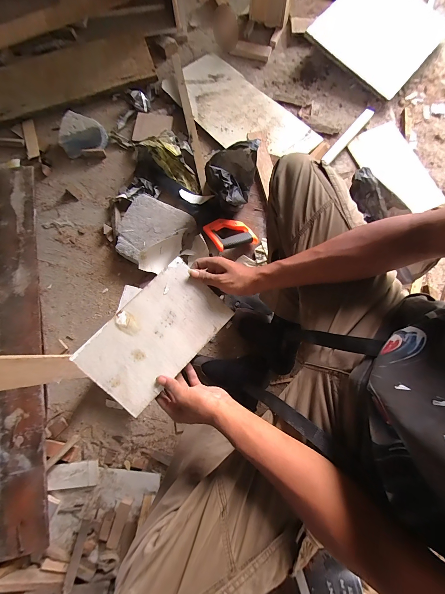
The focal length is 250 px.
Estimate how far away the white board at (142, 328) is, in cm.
44.4
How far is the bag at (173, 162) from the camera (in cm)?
83.7
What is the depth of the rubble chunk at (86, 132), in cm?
85.1
